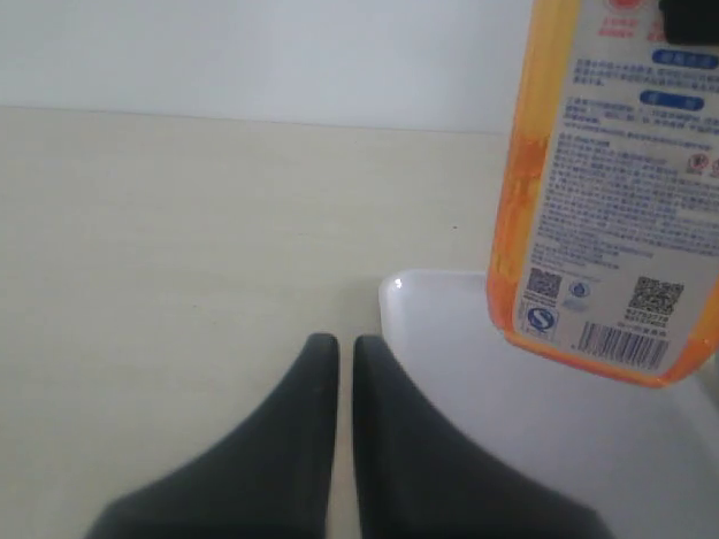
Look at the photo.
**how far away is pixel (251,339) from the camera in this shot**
The camera sees pixel (251,339) at a depth of 0.373 m.

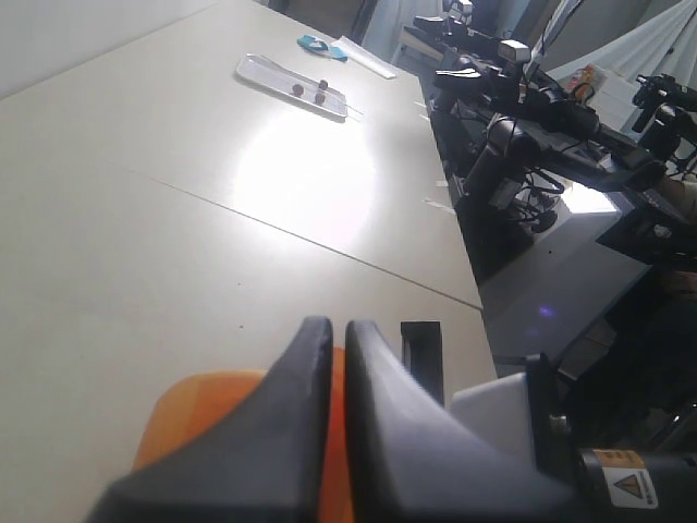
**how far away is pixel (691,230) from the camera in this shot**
The camera sees pixel (691,230) at a depth of 1.303 m.

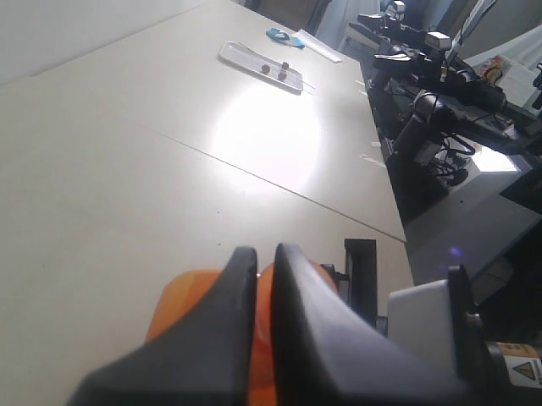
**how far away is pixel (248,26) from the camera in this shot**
The camera sees pixel (248,26) at a depth of 1.786 m.

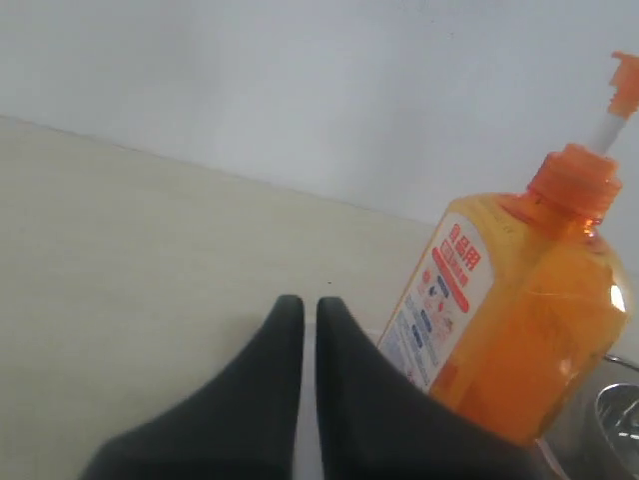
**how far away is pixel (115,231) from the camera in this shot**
The camera sees pixel (115,231) at a depth of 0.490 m.

